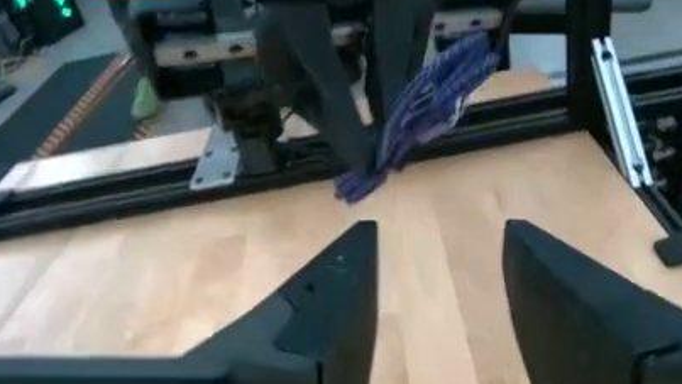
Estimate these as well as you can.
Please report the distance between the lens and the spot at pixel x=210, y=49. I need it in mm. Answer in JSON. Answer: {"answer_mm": 252}
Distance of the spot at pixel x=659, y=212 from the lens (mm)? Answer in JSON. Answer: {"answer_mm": 460}
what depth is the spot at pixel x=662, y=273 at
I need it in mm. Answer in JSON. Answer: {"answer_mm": 408}
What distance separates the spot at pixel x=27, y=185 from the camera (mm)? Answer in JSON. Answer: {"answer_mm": 730}
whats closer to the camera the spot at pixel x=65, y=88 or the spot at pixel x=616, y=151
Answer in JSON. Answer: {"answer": "spot at pixel x=616, y=151"}
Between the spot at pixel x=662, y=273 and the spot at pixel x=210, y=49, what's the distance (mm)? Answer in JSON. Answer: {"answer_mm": 369}
